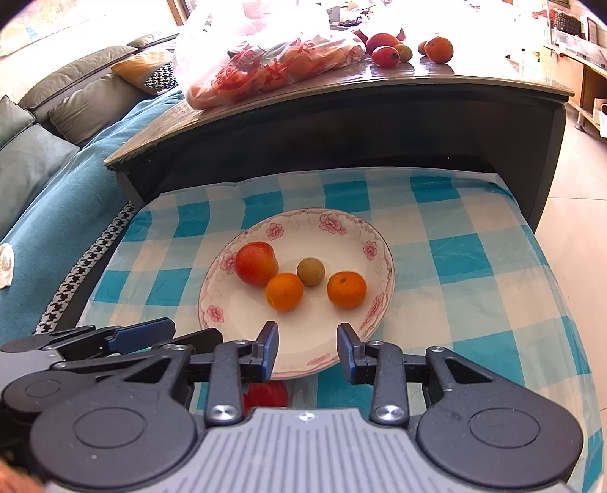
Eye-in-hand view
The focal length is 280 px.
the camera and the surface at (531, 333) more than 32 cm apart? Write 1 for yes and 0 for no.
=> 0
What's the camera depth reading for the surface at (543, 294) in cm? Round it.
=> The distance between the lens and the surface at (543, 294) is 19 cm.
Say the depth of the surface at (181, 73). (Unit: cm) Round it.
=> Along the camera's viewing axis, the surface at (181, 73) is 27 cm out.
